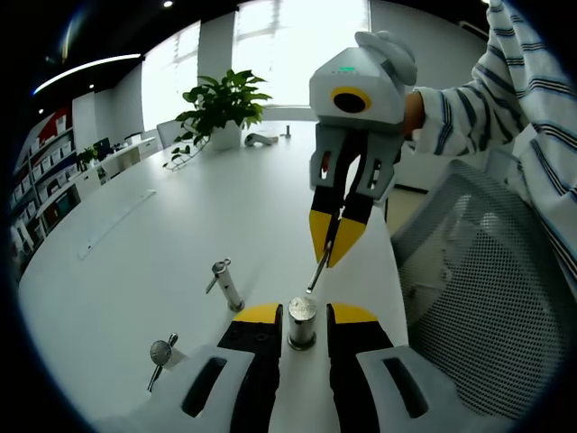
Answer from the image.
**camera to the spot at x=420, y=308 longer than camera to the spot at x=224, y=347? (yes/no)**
Yes

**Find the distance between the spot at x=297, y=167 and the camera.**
0.525 m

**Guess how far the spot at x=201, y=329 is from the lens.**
0.151 m

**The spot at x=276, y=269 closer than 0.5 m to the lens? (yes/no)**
Yes

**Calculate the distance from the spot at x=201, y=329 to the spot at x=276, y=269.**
0.115 m

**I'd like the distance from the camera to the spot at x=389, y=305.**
0.181 m

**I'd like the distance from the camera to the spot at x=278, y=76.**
1.877 m

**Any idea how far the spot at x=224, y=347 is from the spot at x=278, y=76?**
2.611 m

